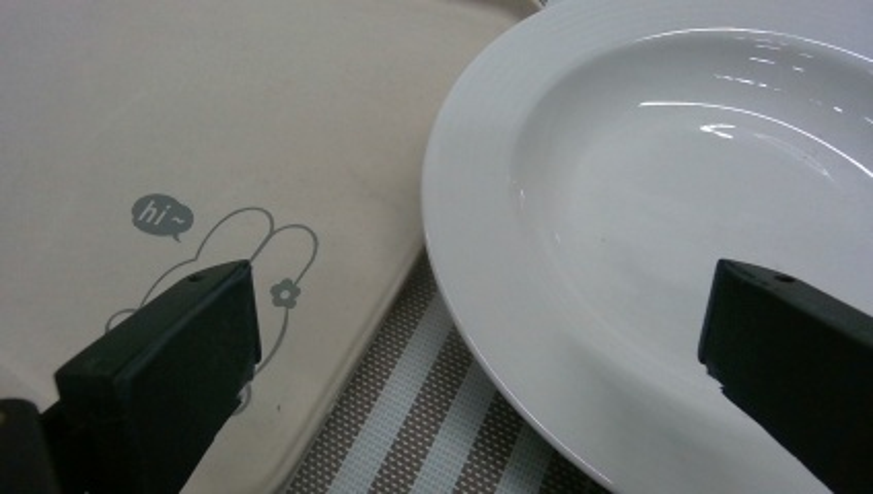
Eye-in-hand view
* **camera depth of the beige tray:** 0.209 m
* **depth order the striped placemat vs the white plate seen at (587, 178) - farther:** The white plate
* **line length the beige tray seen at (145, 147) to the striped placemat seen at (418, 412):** 0.177 m
